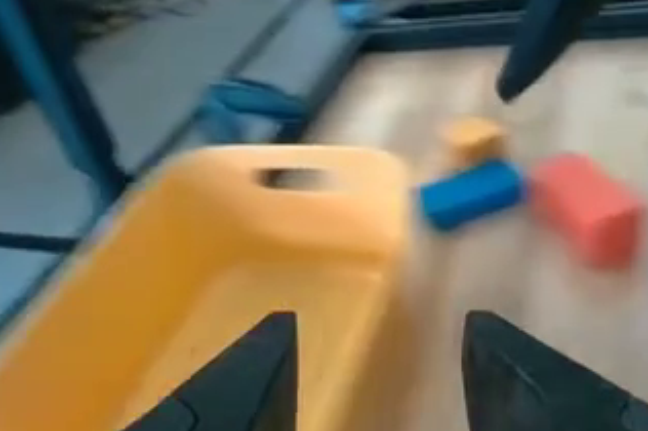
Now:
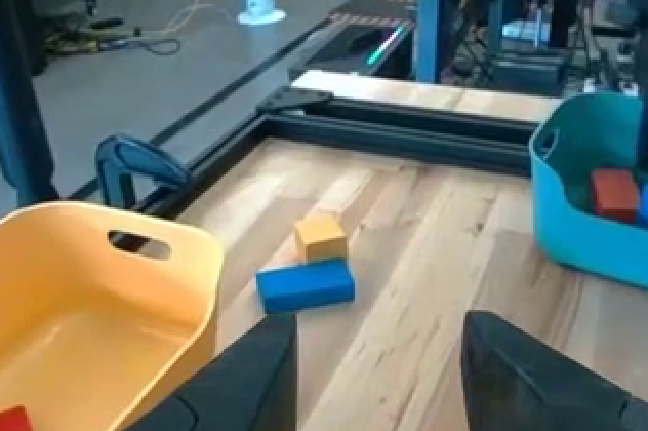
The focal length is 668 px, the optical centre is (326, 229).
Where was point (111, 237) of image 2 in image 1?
[266, 176]
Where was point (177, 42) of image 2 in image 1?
[201, 0]
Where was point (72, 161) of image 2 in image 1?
[129, 138]
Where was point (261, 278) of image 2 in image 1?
[421, 193]
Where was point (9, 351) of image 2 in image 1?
[184, 317]
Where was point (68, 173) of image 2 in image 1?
[128, 151]
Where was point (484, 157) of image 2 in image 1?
[618, 23]
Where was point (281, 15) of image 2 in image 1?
out of view
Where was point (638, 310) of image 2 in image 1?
out of view
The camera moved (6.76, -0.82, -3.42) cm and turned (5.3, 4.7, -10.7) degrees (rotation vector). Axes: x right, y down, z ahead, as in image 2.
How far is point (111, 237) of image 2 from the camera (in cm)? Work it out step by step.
Match in image 1: (266, 176)
Lens distortion: small
Without the rotation = (266, 176) rotated by (-5.3, -4.7, 10.7) degrees = (216, 222)
Parallax in x = 216 - 111 = 105 px
Pixels from centre = 216 - 326 = -110 px
Depth = (focal length * move right - pixels from centre * move ahead) / parallax = (668 * 6.76 - (-110) * (-3.42)) / 105 = (4515.68 - 376.2) / 105 = 4139.48 / 105 = 39.4 cm
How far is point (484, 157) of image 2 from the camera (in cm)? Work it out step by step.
Match in image 1: (618, 23)
Lens distortion: small
Without the rotation = (618, 23) rotated by (-5.3, -4.7, 10.7) degrees = (576, 144)
Parallax in x = 576 - 484 = 92 px
Pixels from centre = 576 - 326 = 250 px
Depth = (focal length * move right - pixels from centre * move ahead) / parallax = (668 * 6.76 - 250 * (-3.42)) / 92 = (4515.68 - (-855)) / 92 = 5370.68 / 92 = 58.4 cm
